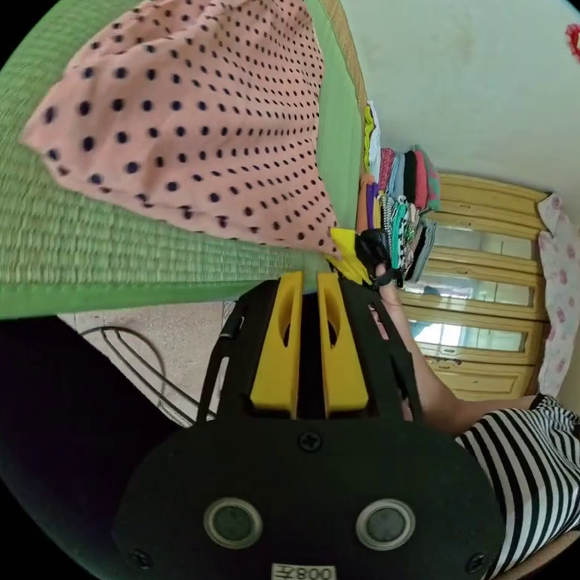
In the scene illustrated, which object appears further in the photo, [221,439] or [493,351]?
[493,351]

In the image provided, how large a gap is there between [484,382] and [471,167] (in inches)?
66.55

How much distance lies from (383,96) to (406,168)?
460 millimetres

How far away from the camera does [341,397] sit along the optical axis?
0.064 meters

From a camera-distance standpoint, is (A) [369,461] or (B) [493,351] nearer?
(A) [369,461]

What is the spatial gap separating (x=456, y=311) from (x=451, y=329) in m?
0.148

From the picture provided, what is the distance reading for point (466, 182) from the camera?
1146 millimetres

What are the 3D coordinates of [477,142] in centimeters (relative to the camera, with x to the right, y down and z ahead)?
(113.1, -90.9, 76.9)

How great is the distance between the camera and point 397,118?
0.850 metres

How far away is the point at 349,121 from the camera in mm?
522

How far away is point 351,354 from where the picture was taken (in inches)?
3.02

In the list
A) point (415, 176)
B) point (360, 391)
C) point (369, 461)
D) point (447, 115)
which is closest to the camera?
point (369, 461)

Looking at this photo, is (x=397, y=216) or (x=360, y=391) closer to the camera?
(x=360, y=391)

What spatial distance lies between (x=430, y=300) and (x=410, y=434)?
64.28 inches

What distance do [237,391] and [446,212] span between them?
1.755m

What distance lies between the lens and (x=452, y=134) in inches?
31.98

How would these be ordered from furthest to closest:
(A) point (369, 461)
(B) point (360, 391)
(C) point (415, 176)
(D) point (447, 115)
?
(C) point (415, 176), (D) point (447, 115), (B) point (360, 391), (A) point (369, 461)

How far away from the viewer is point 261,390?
6.8 cm

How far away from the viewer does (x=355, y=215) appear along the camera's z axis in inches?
28.54

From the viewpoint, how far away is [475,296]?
1201 mm

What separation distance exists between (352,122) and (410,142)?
32.55 inches

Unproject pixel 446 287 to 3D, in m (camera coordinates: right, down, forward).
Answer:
(1.141, -0.008, 1.292)

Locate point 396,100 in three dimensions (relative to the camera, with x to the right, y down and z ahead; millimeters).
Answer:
(513, -958, 720)
